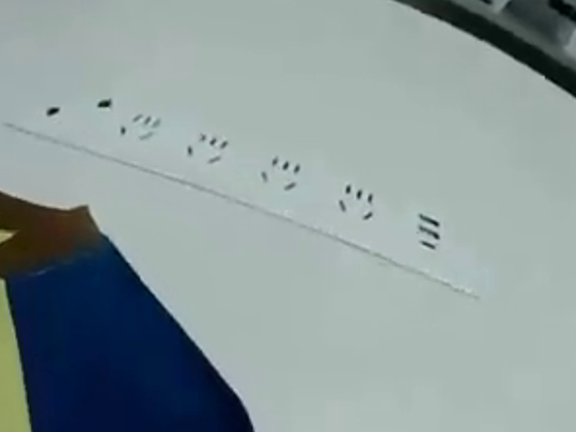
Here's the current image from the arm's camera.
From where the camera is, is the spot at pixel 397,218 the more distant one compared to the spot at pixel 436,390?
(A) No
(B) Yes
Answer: B
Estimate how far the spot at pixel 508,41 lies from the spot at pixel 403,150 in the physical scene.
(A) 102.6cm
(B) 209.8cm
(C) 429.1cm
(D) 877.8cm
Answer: B
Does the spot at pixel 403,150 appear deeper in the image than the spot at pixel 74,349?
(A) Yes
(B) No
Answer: A
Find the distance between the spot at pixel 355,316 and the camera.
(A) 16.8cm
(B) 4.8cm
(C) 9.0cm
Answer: A
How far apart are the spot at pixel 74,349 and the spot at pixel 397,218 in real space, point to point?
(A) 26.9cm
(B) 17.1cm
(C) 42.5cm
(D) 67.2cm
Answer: B
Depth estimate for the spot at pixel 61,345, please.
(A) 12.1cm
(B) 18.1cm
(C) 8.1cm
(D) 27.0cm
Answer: A
